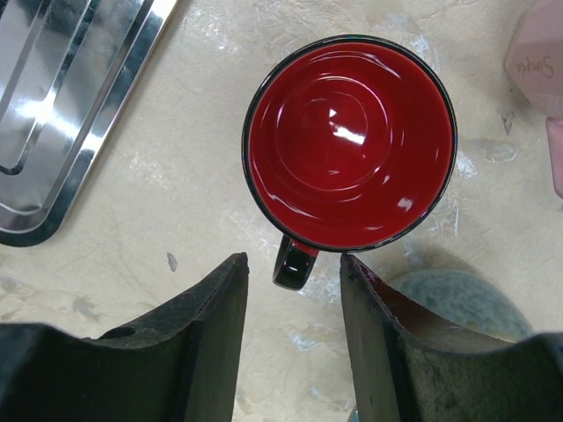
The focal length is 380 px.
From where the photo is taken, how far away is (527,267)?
0.843 feet

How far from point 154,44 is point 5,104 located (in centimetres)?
10.2

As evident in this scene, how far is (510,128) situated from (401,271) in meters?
0.114

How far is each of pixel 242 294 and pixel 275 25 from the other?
0.531ft

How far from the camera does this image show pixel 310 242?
16.6 cm

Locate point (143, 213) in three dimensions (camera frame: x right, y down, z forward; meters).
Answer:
(-0.091, 0.002, 0.258)

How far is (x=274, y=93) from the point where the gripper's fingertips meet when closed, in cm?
7.8

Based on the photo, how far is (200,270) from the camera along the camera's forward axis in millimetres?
269

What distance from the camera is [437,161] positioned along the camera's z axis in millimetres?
160

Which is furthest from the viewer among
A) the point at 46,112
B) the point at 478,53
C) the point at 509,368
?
the point at 46,112

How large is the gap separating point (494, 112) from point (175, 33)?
0.645 feet

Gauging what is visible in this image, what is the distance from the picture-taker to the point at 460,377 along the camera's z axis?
4.5 centimetres

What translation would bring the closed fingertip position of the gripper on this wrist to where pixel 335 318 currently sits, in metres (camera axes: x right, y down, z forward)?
(0.035, 0.050, 0.128)

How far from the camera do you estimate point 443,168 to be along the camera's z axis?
0.156m

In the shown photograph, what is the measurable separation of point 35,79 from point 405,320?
25.4 centimetres

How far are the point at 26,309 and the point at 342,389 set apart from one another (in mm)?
245

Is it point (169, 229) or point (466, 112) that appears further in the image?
point (169, 229)

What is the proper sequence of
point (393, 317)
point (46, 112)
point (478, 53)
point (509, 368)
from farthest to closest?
1. point (46, 112)
2. point (478, 53)
3. point (393, 317)
4. point (509, 368)

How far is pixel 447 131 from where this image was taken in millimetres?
151

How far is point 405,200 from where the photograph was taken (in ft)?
0.575

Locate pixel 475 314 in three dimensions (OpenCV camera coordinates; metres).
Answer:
(0.102, 0.054, 0.194)

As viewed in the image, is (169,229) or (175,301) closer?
(175,301)

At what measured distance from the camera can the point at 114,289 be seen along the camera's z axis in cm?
27.6

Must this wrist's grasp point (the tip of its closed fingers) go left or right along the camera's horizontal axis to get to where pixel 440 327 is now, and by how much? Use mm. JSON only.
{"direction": "right", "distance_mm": 28}

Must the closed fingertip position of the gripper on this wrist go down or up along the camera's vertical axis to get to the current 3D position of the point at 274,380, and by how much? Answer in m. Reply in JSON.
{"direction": "down", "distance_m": 0.103}

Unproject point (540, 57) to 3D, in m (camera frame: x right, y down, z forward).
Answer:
(0.120, -0.071, 0.171)

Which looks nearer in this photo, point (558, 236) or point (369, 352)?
point (369, 352)
